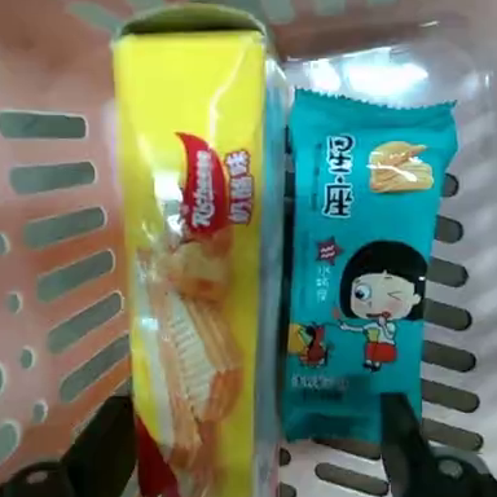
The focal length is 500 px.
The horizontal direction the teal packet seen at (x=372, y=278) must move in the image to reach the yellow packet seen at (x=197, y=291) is left.
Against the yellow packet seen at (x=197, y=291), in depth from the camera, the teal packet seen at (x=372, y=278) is farther.
